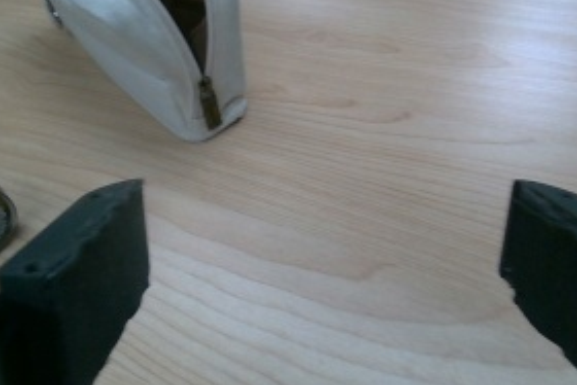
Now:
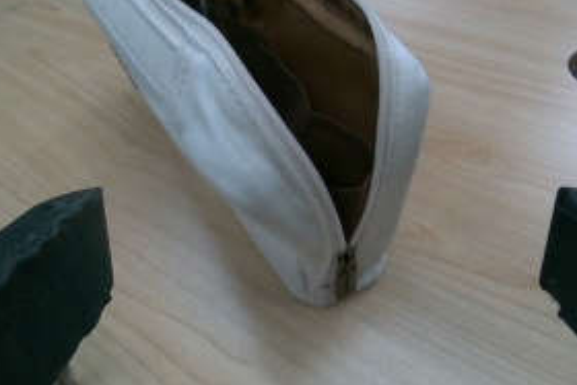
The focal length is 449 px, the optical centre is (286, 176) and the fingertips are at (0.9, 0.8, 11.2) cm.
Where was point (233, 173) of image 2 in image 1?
[101, 3]
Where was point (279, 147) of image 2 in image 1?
out of view
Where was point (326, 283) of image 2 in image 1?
[197, 114]
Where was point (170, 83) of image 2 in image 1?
out of view
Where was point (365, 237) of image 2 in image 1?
[216, 70]
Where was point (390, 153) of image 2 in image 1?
out of view
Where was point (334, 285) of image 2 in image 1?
[204, 115]
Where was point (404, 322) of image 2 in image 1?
[262, 140]
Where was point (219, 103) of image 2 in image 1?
out of view
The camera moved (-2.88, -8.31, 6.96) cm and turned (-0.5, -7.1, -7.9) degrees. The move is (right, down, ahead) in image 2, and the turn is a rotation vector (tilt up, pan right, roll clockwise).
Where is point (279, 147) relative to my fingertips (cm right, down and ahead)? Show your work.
Match in image 1: out of view, so can't triangulate
Depth by eye ~ 13.6 cm
Right of the camera = (x - centre x) * depth / focal length = (279 - 286) * 13.6 / 449 = -0.2 cm
Down from the camera = (y - centre y) * depth / focal length = (147 - 176) * 13.6 / 449 = -0.9 cm
Offset = (right, down, depth) - fingertips = (-0.2, -0.9, 13.6) - (0.9, 0.8, 11.2) = (-1.1, -1.7, 2.4) cm
Would closing now pinch that exact spot? no
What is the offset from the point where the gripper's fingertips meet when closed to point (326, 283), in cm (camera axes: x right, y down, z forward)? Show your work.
Match in image 1: (197, 114)
Lens distortion: small
Corrected for the turn = (197, 114) rotated by (0.5, 7.1, 7.9) degrees = (263, 103)
Shift in y = 103 - 283 = -180 px
Pixels from centre = 103 - 176 = -73 px
Depth = (focal length * move down - pixels from centre * move ahead) / shift = (449 * (-8.31) - (-73) * 6.96) / (-180) = (-3731.19 - (-508.08)) / (-180) = -3223.11 / (-180) = 17.9 cm
Right of the camera = (x - centre x) * depth / focal length = (326 - 286) * 17.9 / 449 = 1.6 cm
Down from the camera = (y - centre y) * depth / focal length = (283 - 176) * 17.9 / 449 = 4.3 cm
Offset = (right, down, depth) - fingertips = (1.6, 4.3, 17.9) - (0.9, 0.8, 11.2) = (0.7, 3.5, 6.7) cm
Would closing now pinch that exact spot? no
